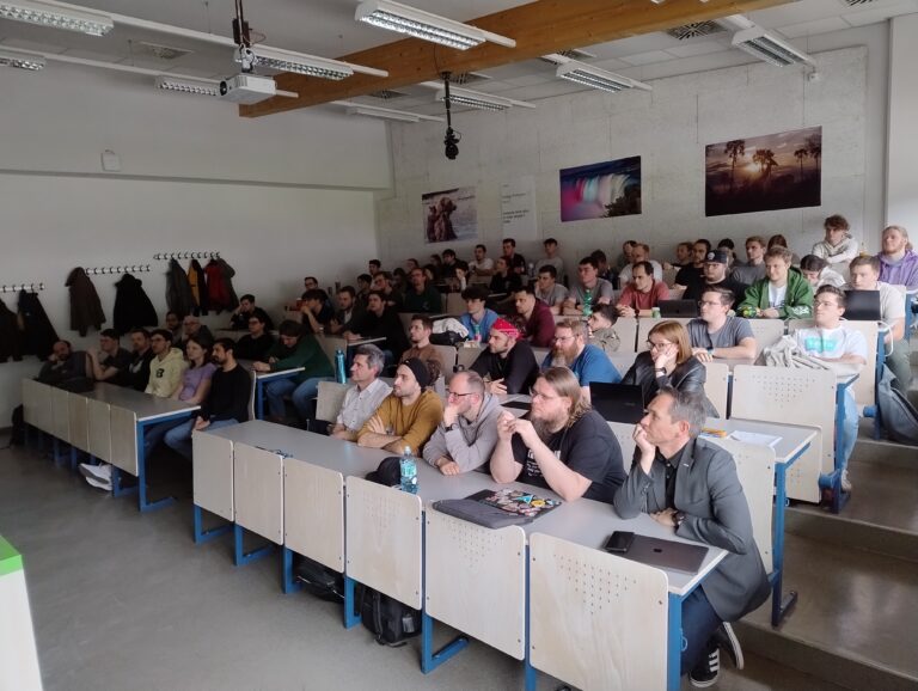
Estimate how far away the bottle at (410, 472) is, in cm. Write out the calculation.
Opposite edges: (408, 446), (409, 493)
Physical size: about 22.3 cm
Apparent size = sqrt((409 - 408)^2 + (493 - 446)^2) = 47 px
Focal length: about 640 px
Distance from the camera = focal length * physical size / apparent size = 640 * 22.3 / 47 = 303.7 cm
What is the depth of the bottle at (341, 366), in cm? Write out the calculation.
Opposite edges: (339, 349), (341, 383)
Physical size: about 27.9 cm
Apparent size = sqrt((341 - 339)^2 + (383 - 349)^2) = 34 px
Distance from the camera = focal length * physical size / apparent size = 640 * 27.9 / 34 = 525.2 cm
